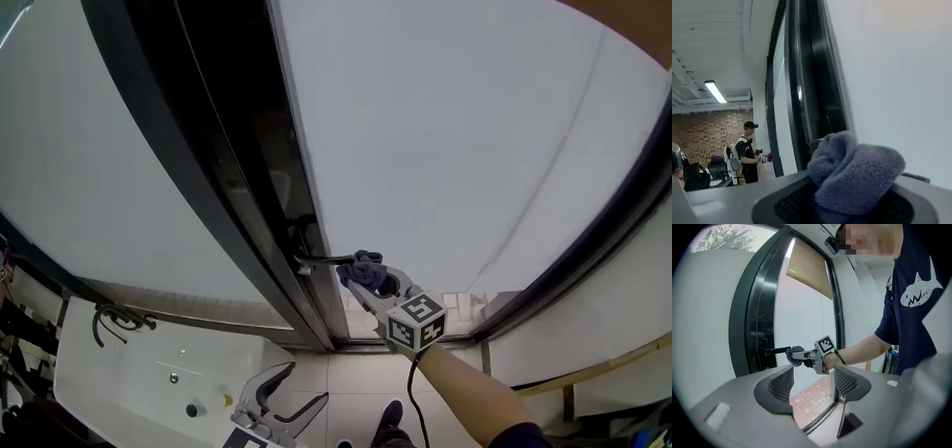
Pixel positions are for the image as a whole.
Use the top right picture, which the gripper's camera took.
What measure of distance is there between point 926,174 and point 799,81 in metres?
0.28

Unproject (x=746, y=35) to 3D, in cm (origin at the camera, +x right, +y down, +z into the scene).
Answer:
(-98.2, -105.2, 159.2)

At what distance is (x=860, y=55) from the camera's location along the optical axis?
0.17 metres

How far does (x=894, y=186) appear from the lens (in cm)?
6.0

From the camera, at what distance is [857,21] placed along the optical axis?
171 mm

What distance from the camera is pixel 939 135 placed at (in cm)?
7.6

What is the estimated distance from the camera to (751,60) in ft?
7.00

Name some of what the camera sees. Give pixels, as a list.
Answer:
- person (749, 150)

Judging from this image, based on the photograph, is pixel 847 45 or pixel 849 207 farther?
pixel 847 45

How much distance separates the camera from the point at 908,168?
0.11m

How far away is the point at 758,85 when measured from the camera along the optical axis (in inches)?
113.97

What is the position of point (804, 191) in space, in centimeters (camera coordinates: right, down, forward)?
(-0.8, 5.4, 7.9)

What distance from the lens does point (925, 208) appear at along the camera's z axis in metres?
0.04

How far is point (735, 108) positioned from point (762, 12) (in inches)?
126.11

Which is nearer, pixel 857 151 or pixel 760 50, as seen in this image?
pixel 857 151

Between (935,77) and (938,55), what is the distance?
0.02m

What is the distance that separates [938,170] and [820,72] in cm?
25.6

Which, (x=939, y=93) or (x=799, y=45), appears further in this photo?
(x=799, y=45)
